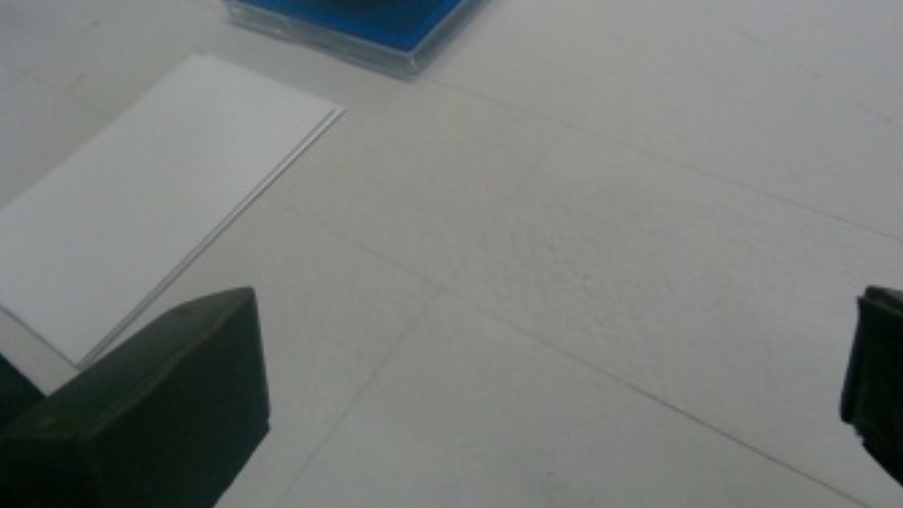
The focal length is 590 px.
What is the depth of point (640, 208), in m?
0.22
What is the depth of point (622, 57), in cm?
27.0
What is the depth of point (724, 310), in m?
0.19
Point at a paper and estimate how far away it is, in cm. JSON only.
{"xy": [146, 205], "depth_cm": 25.7}
